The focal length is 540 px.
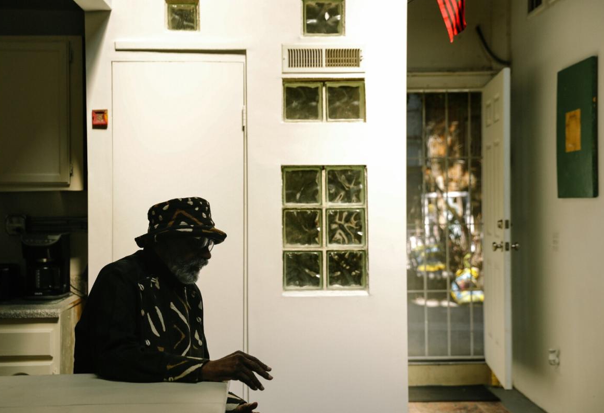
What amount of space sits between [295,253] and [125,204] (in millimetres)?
956

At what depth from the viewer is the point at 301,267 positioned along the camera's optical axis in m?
2.97

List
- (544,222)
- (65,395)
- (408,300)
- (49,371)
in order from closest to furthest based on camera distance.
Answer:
(65,395), (49,371), (544,222), (408,300)

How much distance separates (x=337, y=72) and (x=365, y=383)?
1.69 meters

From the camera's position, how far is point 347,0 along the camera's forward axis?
2.91 meters

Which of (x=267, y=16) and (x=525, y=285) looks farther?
(x=525, y=285)

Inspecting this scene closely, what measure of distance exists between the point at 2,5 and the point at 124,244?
1.79 metres

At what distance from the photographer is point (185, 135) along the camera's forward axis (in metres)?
2.90

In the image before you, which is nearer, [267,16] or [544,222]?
[267,16]

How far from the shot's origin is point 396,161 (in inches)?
115

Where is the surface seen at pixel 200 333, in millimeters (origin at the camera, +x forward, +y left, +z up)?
(2069, 389, -489)

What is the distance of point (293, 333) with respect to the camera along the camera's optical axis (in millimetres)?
2915

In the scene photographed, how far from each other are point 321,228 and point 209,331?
2.70 ft

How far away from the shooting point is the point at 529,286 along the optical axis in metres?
3.91

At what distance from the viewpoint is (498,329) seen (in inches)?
153

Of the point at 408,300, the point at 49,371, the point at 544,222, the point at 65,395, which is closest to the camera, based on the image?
the point at 65,395

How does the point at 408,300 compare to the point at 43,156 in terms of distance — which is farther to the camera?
the point at 408,300

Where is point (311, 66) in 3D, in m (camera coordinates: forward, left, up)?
(2.91, -0.05, 0.76)

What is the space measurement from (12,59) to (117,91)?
2.38 ft

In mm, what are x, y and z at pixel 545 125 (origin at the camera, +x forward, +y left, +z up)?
(3619, -1633, 545)

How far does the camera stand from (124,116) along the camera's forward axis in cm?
289

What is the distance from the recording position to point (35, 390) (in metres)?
1.55

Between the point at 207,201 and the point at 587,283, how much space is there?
2217 mm
